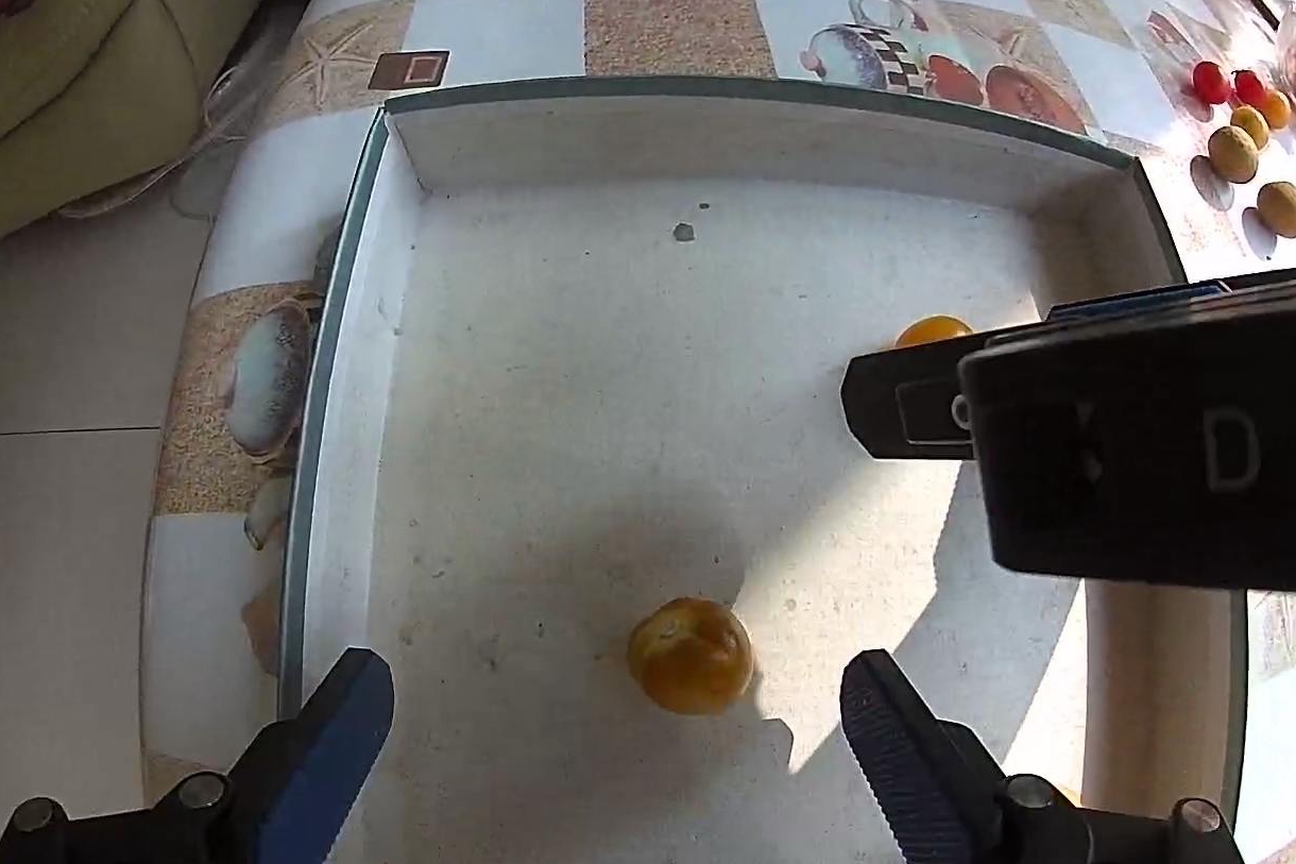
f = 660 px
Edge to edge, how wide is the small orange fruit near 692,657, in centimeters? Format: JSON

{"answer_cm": 2.2}

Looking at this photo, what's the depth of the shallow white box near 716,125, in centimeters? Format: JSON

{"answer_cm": 14.6}

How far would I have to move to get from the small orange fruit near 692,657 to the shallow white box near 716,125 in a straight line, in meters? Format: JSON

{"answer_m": 0.125}

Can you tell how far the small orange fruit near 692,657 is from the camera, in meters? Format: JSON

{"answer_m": 0.115}

